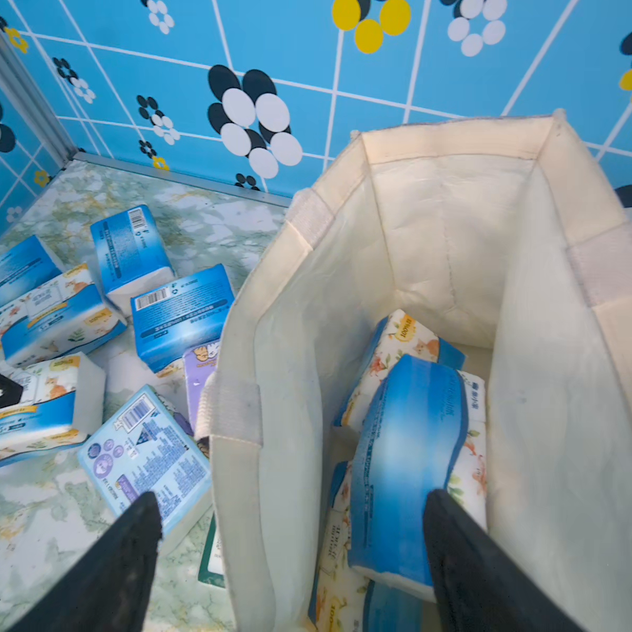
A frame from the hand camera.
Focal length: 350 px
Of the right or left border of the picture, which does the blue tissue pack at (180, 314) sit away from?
right
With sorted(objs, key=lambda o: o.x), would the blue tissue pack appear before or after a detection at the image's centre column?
before
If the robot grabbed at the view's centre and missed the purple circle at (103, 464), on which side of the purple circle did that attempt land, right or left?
right
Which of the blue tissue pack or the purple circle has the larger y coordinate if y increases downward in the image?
the purple circle
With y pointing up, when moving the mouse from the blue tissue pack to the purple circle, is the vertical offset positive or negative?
negative
